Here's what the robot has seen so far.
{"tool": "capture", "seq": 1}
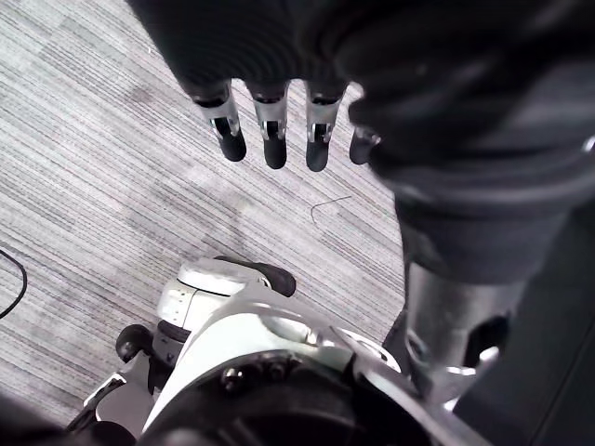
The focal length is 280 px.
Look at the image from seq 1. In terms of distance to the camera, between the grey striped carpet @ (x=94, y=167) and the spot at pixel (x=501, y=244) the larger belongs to the grey striped carpet @ (x=94, y=167).
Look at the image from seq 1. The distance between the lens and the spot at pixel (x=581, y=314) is 62.4cm.
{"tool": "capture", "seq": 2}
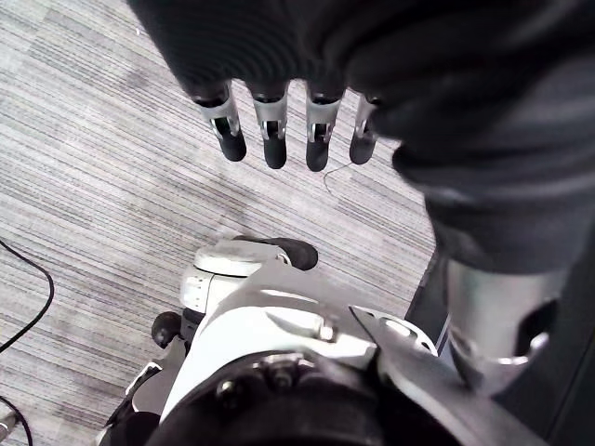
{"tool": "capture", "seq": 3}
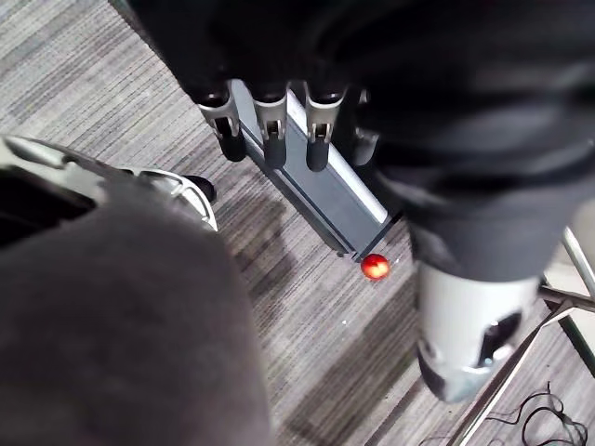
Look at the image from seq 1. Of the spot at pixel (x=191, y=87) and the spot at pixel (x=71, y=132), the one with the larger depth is the spot at pixel (x=71, y=132).
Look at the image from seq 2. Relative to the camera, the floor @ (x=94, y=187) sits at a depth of 53.4cm.
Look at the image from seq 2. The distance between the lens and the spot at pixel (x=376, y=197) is 63.8cm.
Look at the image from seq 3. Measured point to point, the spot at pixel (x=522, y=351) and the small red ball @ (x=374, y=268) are 38.9cm apart.
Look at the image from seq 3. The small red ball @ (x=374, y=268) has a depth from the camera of 61.5cm.
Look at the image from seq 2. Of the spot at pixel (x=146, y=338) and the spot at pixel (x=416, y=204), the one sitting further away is the spot at pixel (x=416, y=204).
